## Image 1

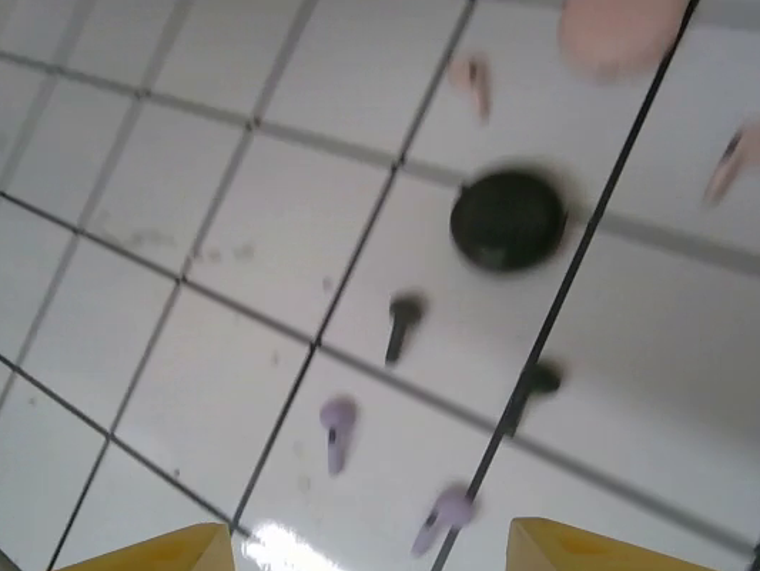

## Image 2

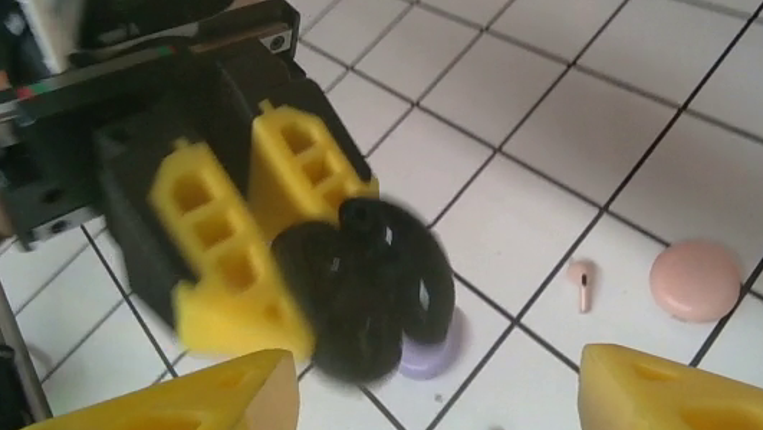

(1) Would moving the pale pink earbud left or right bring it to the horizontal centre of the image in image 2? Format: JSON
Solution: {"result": "left"}
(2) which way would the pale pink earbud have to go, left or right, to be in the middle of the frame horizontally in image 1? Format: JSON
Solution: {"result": "left"}
